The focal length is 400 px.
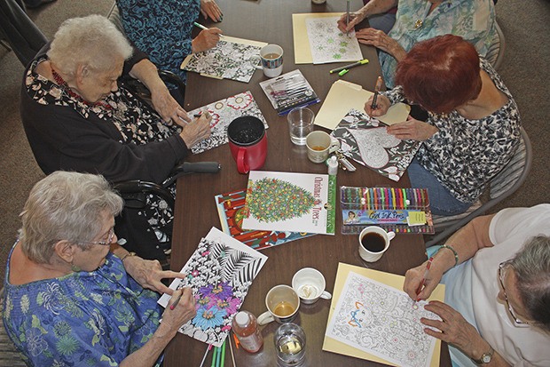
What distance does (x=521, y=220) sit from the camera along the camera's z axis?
147cm

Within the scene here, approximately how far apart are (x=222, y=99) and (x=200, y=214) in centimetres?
66

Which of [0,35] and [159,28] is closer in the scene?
[159,28]

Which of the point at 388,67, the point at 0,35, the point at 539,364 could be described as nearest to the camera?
the point at 539,364

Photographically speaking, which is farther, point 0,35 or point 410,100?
point 0,35

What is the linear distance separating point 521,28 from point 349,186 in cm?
334

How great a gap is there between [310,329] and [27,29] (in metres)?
3.18

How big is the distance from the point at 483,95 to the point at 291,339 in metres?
1.27

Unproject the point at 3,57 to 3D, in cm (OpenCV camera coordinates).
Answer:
(-268, -125, 398)

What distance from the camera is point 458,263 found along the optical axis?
5.27 ft

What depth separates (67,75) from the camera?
1.72 metres

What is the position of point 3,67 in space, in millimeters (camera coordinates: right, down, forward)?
(-2627, -1118, 3893)

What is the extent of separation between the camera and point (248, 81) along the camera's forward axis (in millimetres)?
2053

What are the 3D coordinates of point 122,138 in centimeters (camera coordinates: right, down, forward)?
(-72, -21, 189)

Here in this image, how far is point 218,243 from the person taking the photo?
1.54 m

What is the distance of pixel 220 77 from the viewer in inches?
82.3

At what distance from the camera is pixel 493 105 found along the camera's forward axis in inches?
66.7

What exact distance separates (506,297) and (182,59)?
1.95m

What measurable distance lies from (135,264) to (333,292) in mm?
817

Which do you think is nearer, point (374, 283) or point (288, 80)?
point (374, 283)

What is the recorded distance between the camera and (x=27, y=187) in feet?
10.3

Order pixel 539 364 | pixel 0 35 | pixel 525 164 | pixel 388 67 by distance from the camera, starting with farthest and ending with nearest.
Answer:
pixel 0 35 > pixel 388 67 > pixel 525 164 > pixel 539 364

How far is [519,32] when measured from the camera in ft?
12.5
